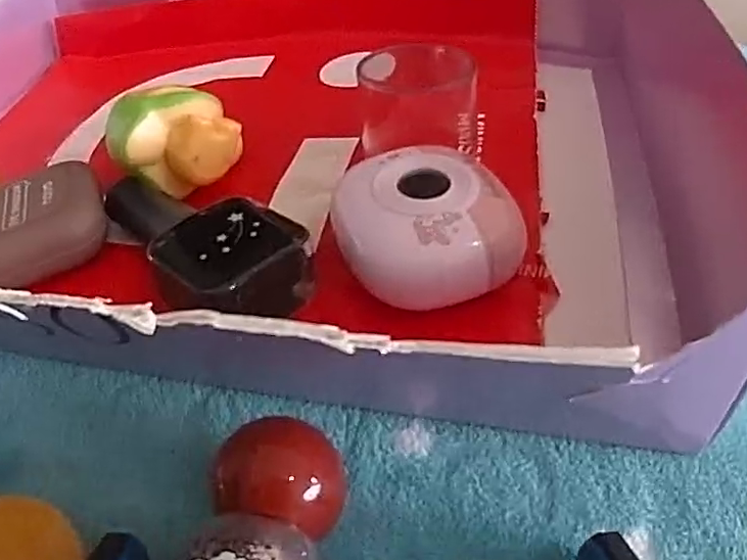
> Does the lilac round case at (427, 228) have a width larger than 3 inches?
no
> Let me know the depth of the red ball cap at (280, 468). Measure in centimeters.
It's 11.1 centimeters away.
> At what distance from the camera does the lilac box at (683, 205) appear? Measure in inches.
6.3 inches.
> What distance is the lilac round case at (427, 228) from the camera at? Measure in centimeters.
The lilac round case at (427, 228) sits about 14.4 centimeters away.
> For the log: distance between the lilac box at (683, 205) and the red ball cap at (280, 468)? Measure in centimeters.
I get 13.6 centimeters.
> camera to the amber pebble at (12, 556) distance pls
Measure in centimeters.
10.7 centimeters or so.
